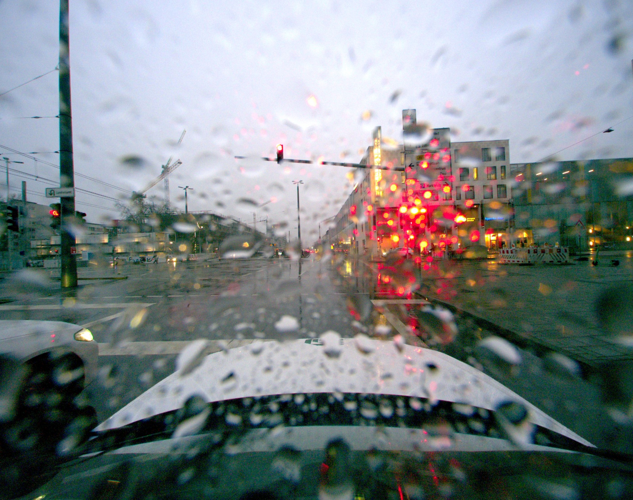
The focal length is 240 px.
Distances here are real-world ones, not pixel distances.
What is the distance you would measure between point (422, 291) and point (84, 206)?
47.8 feet

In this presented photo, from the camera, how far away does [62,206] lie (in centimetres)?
1014

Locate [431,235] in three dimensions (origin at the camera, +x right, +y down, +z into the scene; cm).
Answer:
(2088, -234, 4473)

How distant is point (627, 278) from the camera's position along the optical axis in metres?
8.15

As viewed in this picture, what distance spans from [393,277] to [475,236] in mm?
45186

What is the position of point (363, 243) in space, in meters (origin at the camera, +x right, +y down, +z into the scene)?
(10.27, -1.12, 56.46)

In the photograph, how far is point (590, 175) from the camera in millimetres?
47033

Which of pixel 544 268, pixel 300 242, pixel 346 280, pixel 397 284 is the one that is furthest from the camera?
pixel 346 280

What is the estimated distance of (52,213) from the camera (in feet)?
33.2

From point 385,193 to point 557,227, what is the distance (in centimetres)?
1217

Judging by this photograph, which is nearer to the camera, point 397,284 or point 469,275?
point 397,284

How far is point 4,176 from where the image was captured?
902cm

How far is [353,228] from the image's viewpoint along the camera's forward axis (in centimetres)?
5659

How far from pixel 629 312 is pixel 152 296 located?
39.5ft

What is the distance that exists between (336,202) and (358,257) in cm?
1387

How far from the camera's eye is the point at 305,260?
4773 centimetres

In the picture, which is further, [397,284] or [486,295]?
[397,284]

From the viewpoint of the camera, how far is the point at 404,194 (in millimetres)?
10843

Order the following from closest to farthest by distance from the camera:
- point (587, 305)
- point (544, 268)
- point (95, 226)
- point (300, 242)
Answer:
point (587, 305)
point (95, 226)
point (544, 268)
point (300, 242)

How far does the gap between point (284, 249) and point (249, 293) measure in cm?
3178

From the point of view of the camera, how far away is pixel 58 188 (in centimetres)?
1005

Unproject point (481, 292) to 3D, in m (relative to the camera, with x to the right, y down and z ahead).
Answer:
(4.93, 1.33, 7.25)

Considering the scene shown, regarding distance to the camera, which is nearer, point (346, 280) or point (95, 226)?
point (95, 226)
